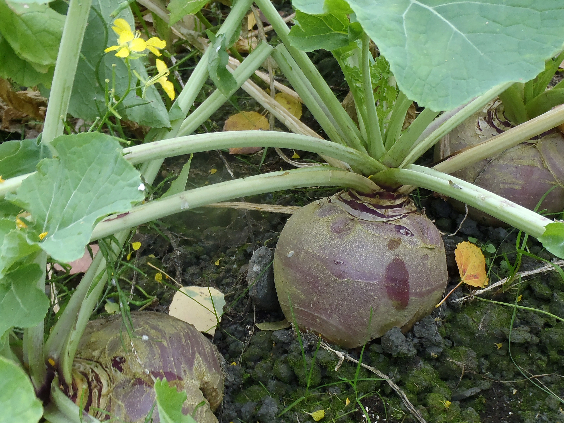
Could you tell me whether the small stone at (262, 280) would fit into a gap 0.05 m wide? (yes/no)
Yes.

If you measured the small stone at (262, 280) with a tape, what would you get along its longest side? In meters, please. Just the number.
0.054

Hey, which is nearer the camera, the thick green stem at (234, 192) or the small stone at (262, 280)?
thick green stem

